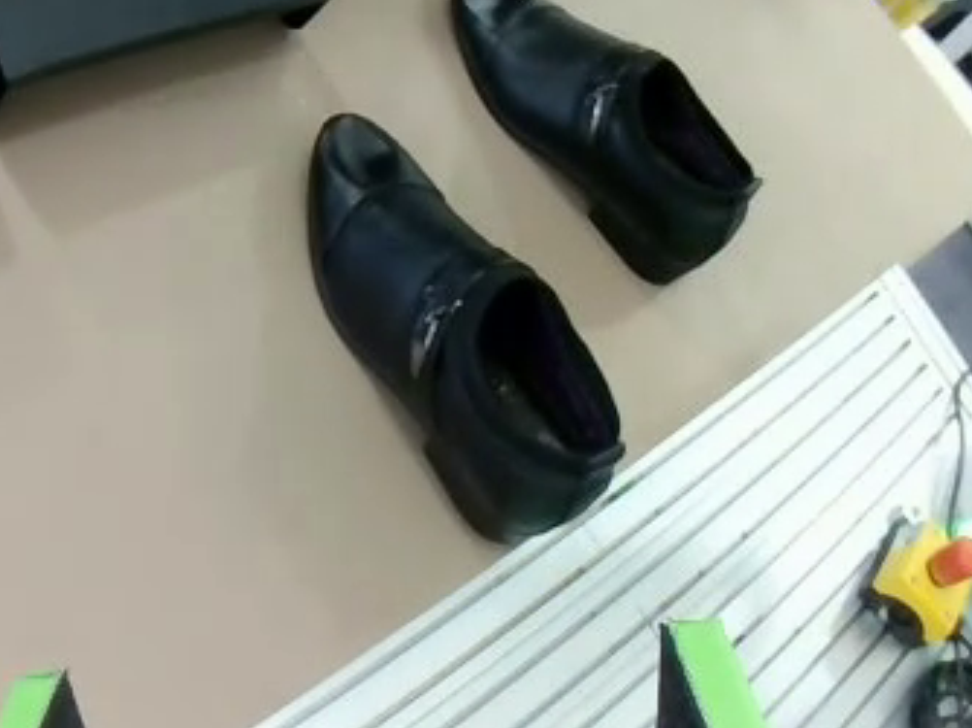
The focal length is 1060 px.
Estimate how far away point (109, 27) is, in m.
0.55
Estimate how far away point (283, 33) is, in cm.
67.5
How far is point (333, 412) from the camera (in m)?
0.58
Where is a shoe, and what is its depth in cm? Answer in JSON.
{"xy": [440, 313], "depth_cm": 52.7}
